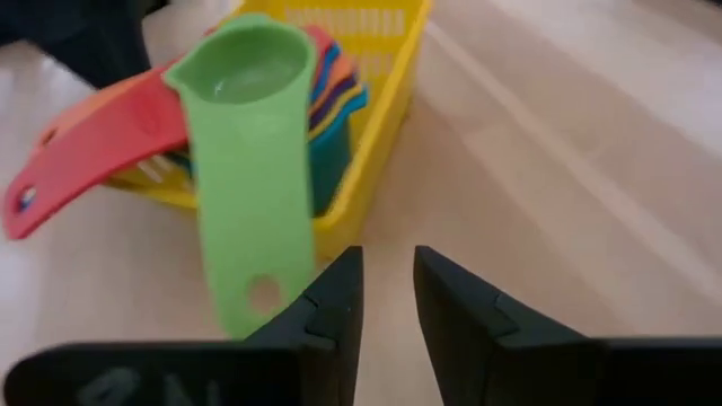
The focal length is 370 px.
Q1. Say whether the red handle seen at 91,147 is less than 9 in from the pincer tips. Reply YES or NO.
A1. YES

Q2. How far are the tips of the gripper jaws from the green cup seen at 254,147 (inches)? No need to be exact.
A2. 2 in

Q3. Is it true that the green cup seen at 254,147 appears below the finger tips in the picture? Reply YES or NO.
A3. NO

